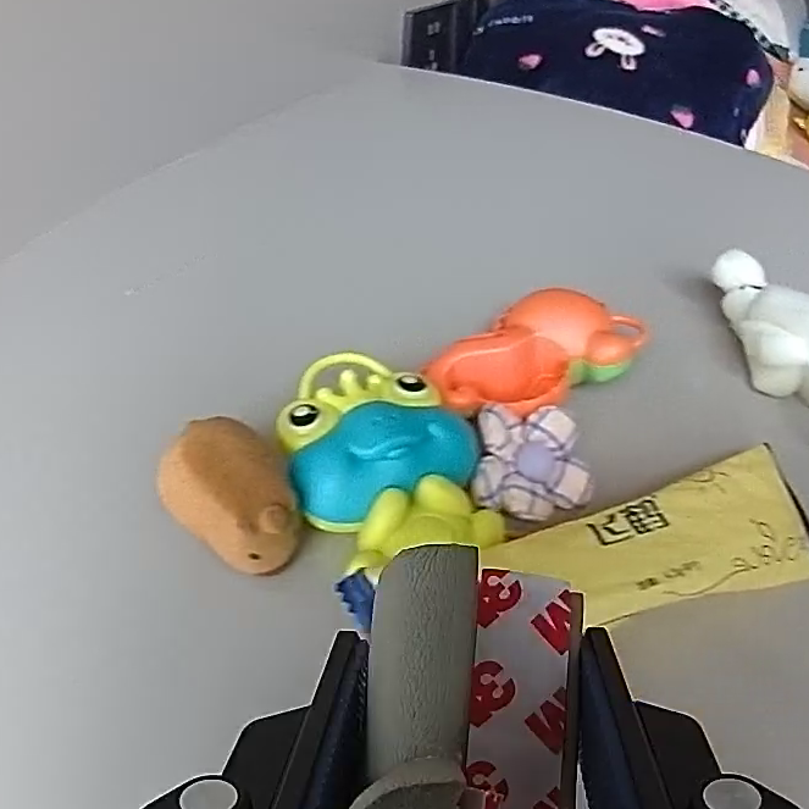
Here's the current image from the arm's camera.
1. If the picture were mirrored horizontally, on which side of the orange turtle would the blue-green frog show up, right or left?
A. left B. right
B
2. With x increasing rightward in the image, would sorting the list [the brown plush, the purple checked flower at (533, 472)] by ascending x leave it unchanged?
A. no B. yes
B
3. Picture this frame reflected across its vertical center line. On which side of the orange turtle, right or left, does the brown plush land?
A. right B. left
A
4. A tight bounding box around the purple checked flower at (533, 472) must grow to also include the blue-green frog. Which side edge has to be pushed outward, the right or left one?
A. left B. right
A
